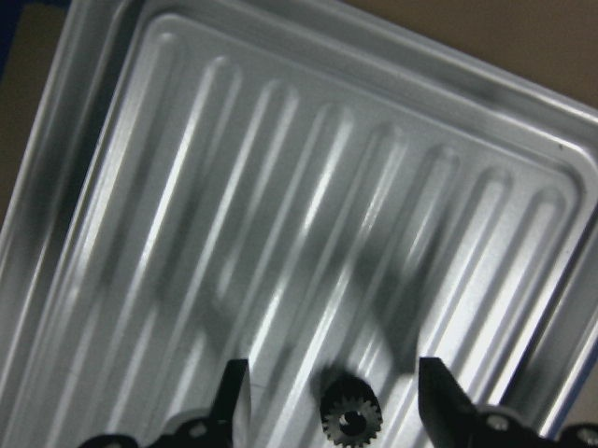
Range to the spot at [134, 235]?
around 15.7cm
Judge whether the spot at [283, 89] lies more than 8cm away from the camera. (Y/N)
Y
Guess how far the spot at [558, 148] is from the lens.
around 15.1cm
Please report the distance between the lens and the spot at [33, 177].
around 14.8cm
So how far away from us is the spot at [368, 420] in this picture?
around 15.3cm
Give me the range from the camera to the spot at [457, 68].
around 14.5cm
